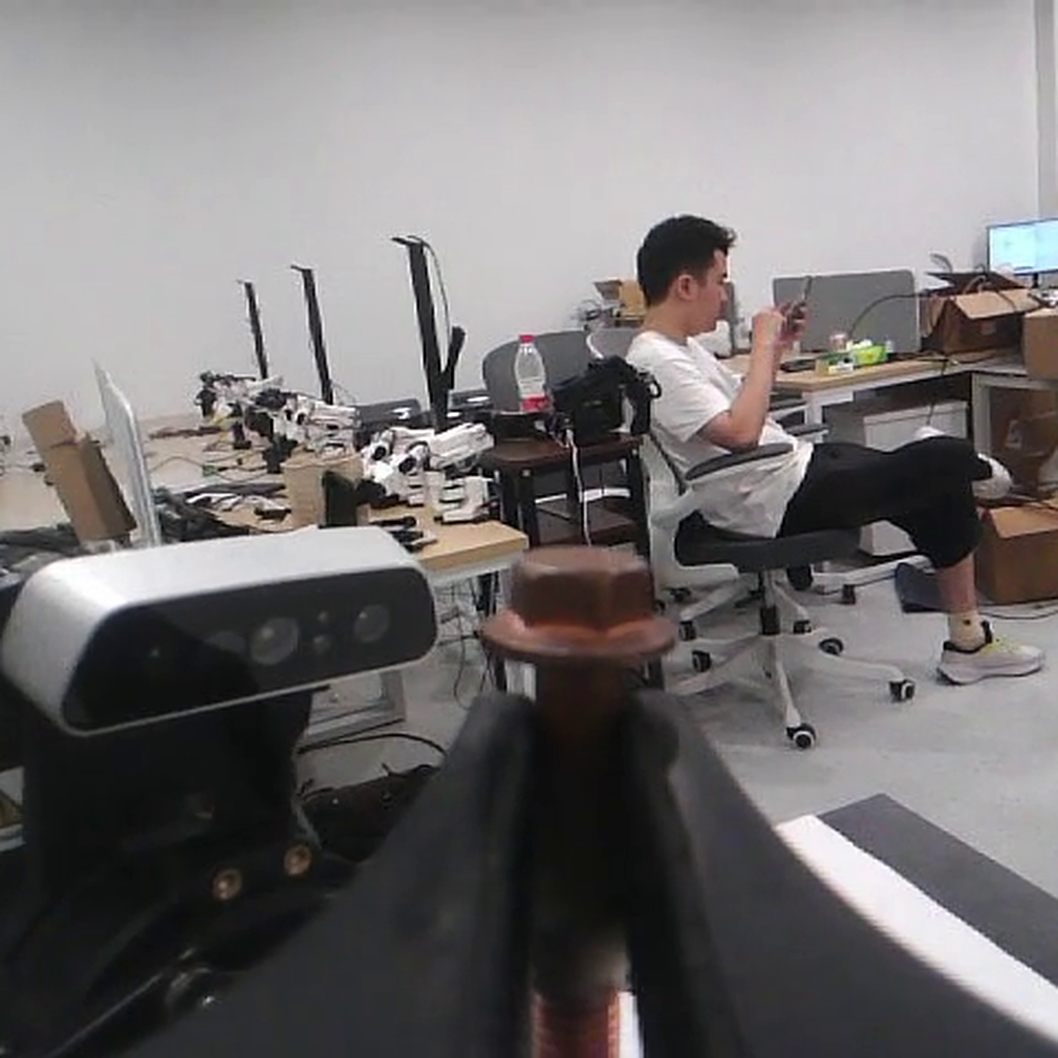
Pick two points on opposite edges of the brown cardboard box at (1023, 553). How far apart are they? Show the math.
Actual size ≈ 28.4 cm
Opposite edges: (1023, 508), (1023, 600)
Size in pixels = 600 - 508 = 92 px
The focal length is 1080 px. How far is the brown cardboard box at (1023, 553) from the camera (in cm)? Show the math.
Distance from the camera = focal length * actual size / size in pixels = 1080 * 28.4 / 92 = 333.4 cm
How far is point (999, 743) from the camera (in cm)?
251.7
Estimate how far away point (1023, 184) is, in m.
5.600
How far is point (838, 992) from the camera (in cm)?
6.6
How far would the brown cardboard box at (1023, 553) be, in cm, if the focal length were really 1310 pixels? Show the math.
Distance from the camera = focal length * actual size / size in pixels = 1310 * 28.4 / 92 = 404.4 cm
